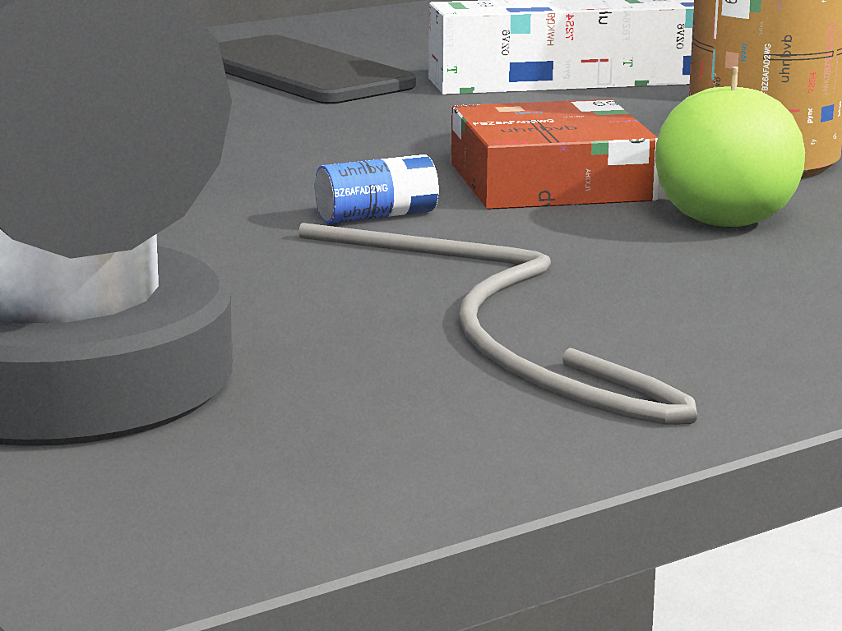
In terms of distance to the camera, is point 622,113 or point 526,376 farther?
point 622,113

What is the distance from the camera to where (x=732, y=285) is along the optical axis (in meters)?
0.816

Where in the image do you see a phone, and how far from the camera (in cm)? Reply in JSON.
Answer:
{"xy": [311, 70], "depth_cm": 113.7}

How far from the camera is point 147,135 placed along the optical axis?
64.5 centimetres

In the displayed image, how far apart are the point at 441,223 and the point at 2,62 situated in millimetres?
314

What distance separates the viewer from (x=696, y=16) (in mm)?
962

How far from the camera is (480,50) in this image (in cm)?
111.3

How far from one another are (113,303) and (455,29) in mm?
475

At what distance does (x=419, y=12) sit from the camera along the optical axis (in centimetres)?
133.5

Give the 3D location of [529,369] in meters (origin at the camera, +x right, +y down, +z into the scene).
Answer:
(0.039, 0.019, 0.711)

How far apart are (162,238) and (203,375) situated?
19.8 centimetres

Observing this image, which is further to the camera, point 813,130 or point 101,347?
point 813,130

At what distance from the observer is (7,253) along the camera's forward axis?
2.163 ft

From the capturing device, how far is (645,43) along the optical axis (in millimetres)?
1131

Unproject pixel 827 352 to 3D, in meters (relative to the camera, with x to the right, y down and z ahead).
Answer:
(0.151, 0.014, 0.746)

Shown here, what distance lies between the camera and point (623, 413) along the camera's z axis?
2.241 feet

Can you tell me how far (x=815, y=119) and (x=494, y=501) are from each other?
0.398 metres

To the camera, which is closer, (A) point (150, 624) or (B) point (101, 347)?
(A) point (150, 624)
